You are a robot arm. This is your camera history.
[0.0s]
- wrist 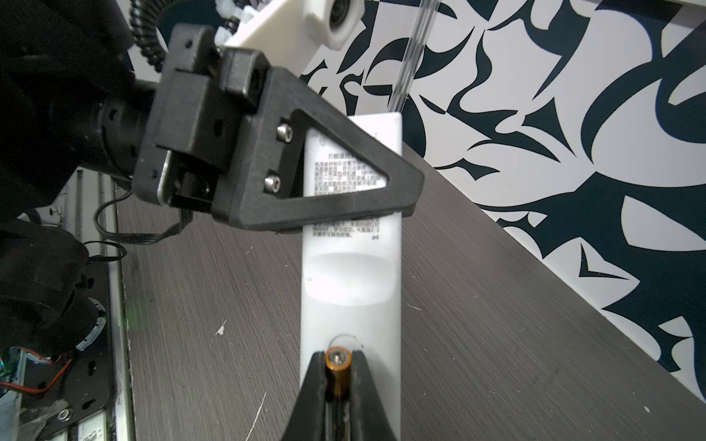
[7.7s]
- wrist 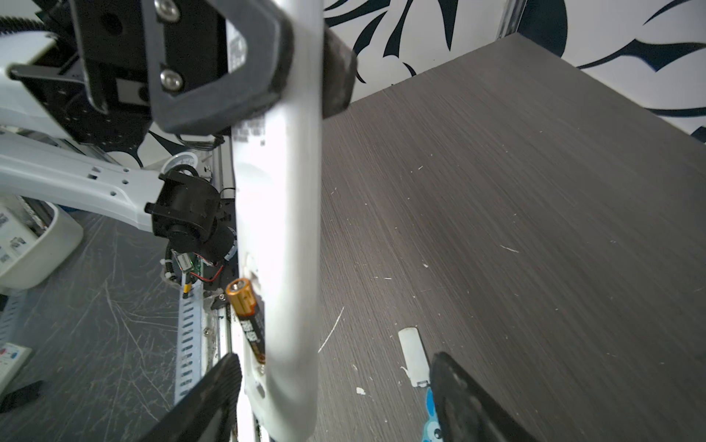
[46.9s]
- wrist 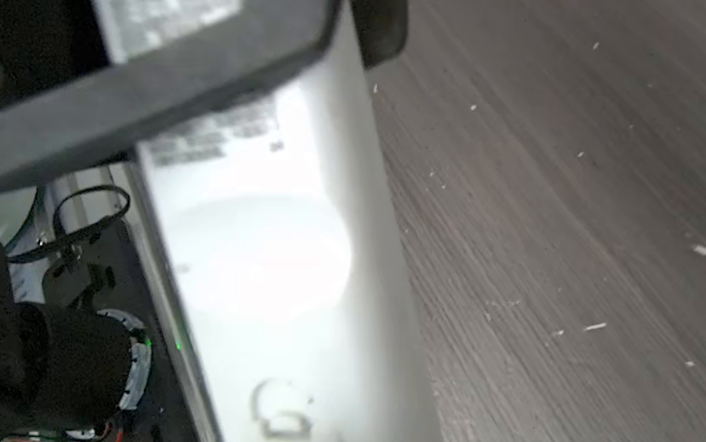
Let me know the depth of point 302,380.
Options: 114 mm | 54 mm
114 mm

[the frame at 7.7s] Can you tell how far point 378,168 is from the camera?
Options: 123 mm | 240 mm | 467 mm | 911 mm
467 mm

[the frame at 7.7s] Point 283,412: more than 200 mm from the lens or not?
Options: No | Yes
No

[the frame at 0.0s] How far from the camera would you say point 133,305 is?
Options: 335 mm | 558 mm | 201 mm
335 mm

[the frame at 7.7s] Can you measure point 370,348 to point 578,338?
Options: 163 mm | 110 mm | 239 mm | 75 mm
239 mm

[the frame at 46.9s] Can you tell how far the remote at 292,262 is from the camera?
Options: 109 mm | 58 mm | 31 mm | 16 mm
109 mm

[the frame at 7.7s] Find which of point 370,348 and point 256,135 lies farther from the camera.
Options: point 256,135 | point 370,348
point 370,348

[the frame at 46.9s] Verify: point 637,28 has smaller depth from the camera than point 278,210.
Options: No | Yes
No

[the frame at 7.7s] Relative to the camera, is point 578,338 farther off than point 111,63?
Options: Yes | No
Yes

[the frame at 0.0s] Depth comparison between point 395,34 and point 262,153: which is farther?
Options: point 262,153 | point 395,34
point 395,34

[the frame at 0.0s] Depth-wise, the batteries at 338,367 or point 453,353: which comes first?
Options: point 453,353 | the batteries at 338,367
the batteries at 338,367

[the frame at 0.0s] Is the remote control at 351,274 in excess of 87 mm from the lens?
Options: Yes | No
Yes

